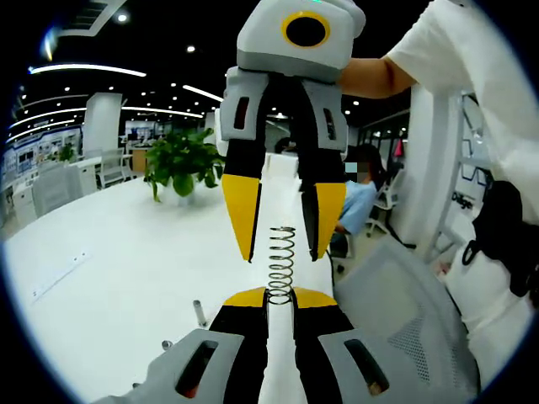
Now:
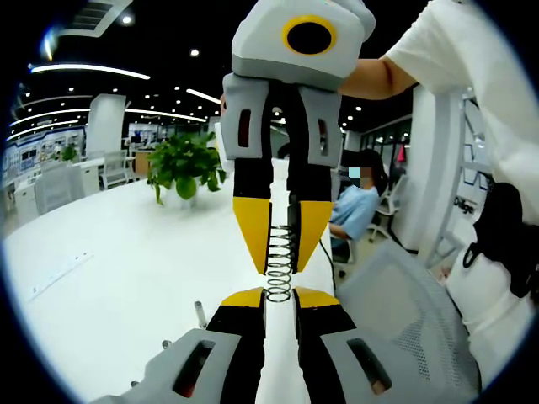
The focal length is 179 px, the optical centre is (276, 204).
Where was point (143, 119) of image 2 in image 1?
[140, 117]
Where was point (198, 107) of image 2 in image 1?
[195, 103]
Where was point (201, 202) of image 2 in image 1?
[199, 199]
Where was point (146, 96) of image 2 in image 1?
[143, 93]
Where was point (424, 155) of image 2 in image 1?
[422, 150]
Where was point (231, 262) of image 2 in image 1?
[229, 259]
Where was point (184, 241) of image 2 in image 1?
[182, 238]
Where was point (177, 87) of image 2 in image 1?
[173, 84]
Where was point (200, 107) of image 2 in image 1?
[196, 103]
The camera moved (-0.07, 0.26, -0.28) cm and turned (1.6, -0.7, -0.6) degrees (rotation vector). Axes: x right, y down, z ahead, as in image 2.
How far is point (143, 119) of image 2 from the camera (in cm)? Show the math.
In image 1: (140, 117)
Lens distortion: too large to triangulate
Depth by eye ≈ 438.0 cm
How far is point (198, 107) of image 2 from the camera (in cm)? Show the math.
In image 1: (195, 103)
Lens distortion: too large to triangulate
Depth by eye ≈ 511.4 cm
